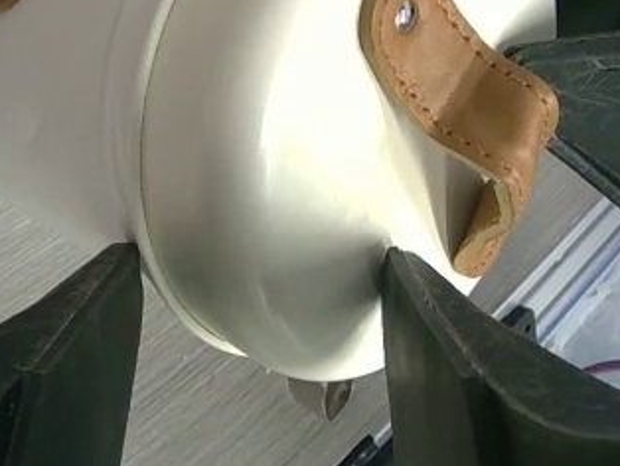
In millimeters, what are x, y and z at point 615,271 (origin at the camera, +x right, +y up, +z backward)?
(247, -30, -649)

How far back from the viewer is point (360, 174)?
135mm

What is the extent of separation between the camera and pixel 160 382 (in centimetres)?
33.4

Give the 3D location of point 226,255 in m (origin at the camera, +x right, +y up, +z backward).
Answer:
(-0.014, -0.004, -0.128)

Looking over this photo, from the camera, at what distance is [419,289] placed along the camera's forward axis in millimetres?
120

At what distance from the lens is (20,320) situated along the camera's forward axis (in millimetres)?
102

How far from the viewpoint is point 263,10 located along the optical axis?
0.118m

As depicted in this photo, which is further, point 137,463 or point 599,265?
point 599,265

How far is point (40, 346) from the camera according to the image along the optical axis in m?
0.092

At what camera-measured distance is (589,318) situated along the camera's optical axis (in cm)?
63.8

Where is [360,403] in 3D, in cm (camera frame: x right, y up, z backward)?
(2.7, -9.5, -44.5)

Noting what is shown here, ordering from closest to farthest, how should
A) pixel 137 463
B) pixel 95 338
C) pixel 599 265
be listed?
pixel 95 338 < pixel 137 463 < pixel 599 265

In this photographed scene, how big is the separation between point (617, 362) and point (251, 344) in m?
0.628

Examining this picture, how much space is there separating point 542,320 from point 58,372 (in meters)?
0.529

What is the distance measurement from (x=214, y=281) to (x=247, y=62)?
0.124 feet

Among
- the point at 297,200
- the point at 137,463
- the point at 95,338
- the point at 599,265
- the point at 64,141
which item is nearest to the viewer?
the point at 95,338

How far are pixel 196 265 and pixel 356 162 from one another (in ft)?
0.106

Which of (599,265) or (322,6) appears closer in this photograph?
(322,6)

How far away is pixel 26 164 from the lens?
0.168m

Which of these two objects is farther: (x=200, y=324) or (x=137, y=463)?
(x=137, y=463)

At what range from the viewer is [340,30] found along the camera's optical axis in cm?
12.4

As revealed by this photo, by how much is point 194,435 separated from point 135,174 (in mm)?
247

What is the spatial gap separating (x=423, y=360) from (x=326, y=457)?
35.1 centimetres
